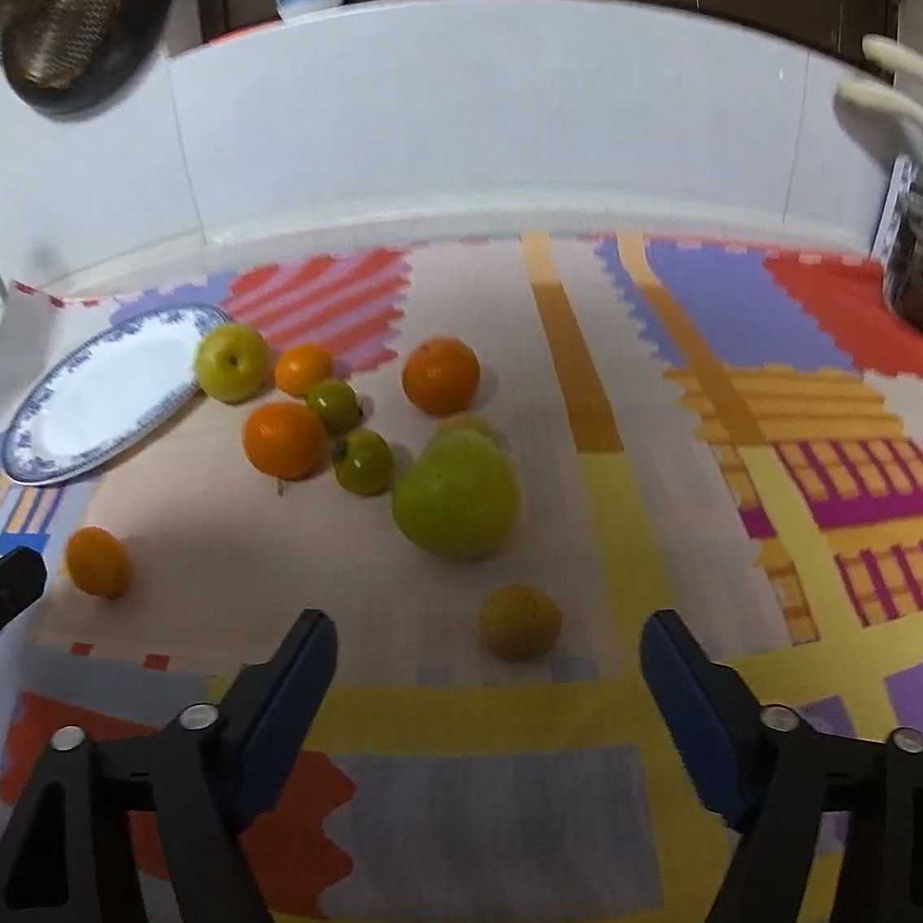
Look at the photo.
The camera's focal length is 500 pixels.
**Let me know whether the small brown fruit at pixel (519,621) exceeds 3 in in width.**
No.

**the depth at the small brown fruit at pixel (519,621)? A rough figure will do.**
Roughly 16 cm.

